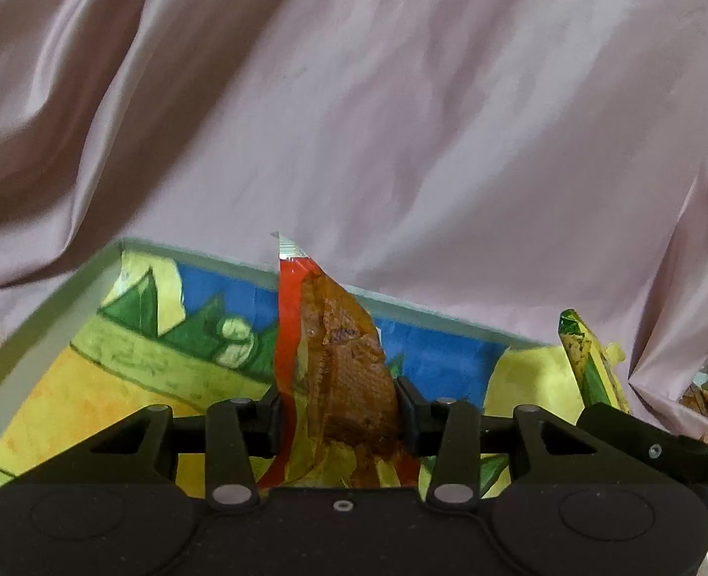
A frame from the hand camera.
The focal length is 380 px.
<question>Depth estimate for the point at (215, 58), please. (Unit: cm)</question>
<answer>23.4 cm, roughly.</answer>
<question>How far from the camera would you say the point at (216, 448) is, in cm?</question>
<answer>I'd estimate 7.3 cm.</answer>
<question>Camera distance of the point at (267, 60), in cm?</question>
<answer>I'd say 28.4 cm.</answer>
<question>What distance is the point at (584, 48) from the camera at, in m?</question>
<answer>0.235 m.</answer>
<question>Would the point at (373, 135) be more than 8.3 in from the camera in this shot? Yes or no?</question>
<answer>yes</answer>
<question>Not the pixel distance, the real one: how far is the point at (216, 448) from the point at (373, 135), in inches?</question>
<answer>The distance is about 12.4 in.</answer>
